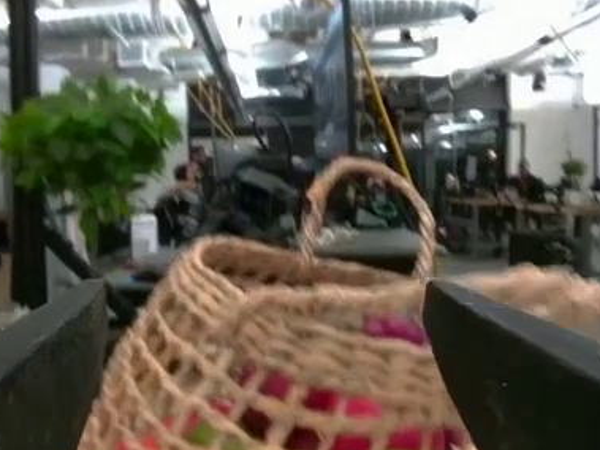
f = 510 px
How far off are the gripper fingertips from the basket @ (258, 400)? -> 179 mm.
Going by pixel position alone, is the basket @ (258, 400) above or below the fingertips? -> Below.
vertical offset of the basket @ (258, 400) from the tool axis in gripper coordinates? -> Down: 132 mm.
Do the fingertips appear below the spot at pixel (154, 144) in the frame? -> Yes.
